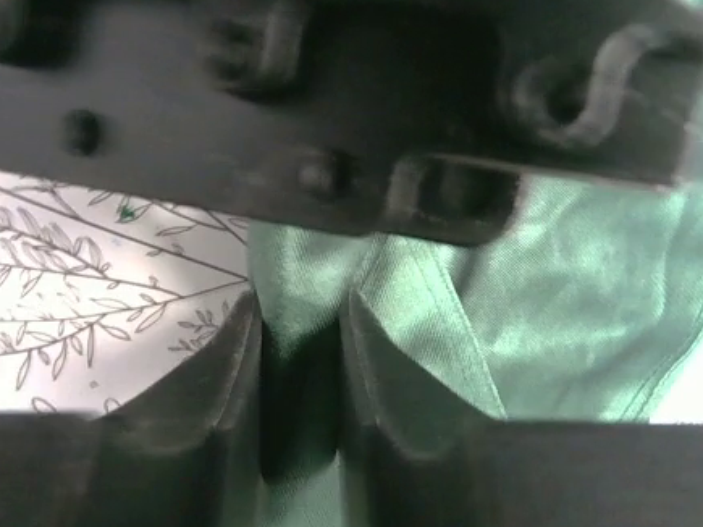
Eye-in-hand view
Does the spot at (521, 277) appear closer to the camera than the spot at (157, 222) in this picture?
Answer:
no
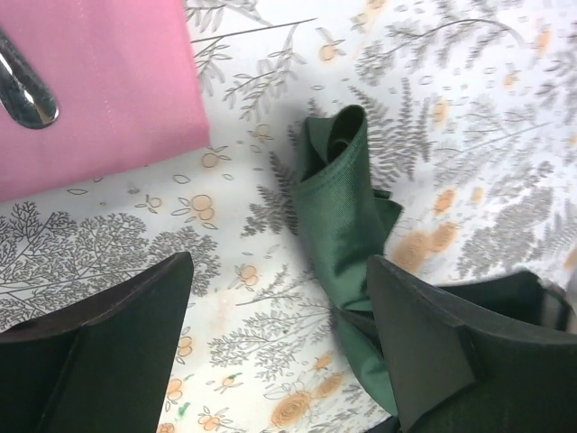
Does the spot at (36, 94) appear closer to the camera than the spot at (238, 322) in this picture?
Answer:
yes
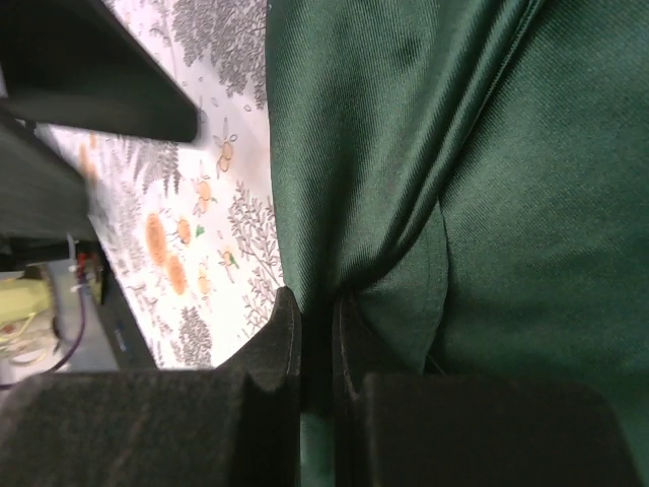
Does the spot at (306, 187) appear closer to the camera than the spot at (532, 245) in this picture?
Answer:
no
